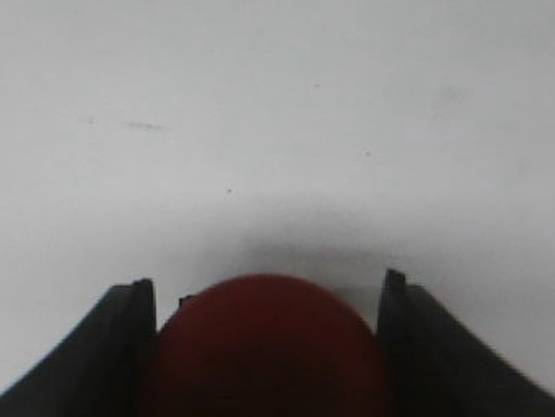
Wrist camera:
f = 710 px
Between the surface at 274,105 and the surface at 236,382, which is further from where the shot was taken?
Looks like the surface at 274,105.

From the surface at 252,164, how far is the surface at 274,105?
Roughly 1.7 cm in a straight line.

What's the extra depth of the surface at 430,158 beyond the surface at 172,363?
The surface at 430,158 is 9.0 cm farther back.

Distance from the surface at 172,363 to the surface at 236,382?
About 1.0 cm, straight-line.

